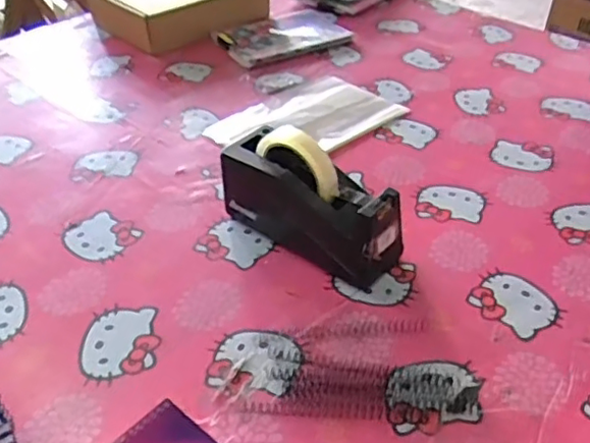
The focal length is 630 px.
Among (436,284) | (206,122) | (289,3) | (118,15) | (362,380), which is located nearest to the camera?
(362,380)

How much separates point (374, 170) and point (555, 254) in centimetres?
24.6

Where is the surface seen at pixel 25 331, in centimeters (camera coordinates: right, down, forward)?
(-25.9, 10.6, 62.2)

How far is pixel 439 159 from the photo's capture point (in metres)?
0.83

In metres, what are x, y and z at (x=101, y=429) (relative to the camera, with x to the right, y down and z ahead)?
(-0.161, 0.173, 0.538)

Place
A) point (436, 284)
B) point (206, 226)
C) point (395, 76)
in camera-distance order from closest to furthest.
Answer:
point (436, 284) → point (206, 226) → point (395, 76)

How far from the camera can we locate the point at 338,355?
1.924 feet

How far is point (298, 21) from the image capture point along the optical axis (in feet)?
3.93

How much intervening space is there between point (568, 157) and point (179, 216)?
1.682 ft

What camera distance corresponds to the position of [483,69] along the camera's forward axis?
102.3 cm

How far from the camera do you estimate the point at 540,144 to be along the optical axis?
0.85 m

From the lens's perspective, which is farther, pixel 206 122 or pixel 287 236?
pixel 206 122

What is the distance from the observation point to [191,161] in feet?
2.71

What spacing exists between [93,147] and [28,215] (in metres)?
0.15

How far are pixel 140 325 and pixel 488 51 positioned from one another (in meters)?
0.78

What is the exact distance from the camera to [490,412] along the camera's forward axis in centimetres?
53.9

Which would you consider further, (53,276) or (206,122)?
(206,122)

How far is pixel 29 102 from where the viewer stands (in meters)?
0.96

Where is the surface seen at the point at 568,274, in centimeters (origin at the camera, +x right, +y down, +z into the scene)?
(29.0, 5.6, 66.3)

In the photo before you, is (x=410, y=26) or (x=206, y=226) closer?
(x=206, y=226)

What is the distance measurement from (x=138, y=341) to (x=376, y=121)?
0.47 metres

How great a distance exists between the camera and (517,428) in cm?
52.8

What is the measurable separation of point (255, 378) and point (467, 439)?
7.40 inches
